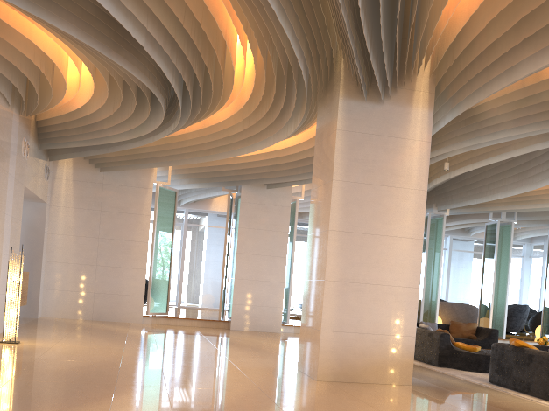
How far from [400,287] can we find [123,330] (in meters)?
7.79

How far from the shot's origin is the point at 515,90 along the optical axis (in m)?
10.1

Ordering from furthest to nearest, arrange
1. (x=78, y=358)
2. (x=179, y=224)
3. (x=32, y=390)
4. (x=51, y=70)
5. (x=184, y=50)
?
(x=179, y=224) → (x=51, y=70) → (x=78, y=358) → (x=184, y=50) → (x=32, y=390)

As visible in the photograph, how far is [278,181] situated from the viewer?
1791 cm

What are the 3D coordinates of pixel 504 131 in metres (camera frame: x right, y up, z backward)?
(3.27, 1.06, -10.98)

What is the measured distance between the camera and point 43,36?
10.6 meters

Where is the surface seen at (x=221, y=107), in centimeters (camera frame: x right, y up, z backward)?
(-84, 156, -1285)

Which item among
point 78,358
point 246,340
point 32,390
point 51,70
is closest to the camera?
point 32,390

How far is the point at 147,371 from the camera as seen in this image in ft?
30.3

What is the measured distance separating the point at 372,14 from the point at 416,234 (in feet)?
10.0

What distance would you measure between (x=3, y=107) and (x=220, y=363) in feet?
16.7

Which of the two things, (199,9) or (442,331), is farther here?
(442,331)

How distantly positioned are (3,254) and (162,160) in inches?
186

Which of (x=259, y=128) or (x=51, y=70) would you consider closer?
(x=51, y=70)

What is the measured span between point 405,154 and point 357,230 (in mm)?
1162

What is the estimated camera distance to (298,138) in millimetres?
15259

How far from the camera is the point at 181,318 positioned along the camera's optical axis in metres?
18.9

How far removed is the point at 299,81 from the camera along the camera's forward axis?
39.1ft

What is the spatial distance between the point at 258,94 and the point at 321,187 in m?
2.43

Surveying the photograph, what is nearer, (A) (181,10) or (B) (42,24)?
(A) (181,10)

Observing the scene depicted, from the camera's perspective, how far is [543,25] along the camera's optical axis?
23.3ft

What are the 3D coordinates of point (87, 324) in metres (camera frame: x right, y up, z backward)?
(-4.00, -2.57, -16.86)

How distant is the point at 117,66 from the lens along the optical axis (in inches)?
381
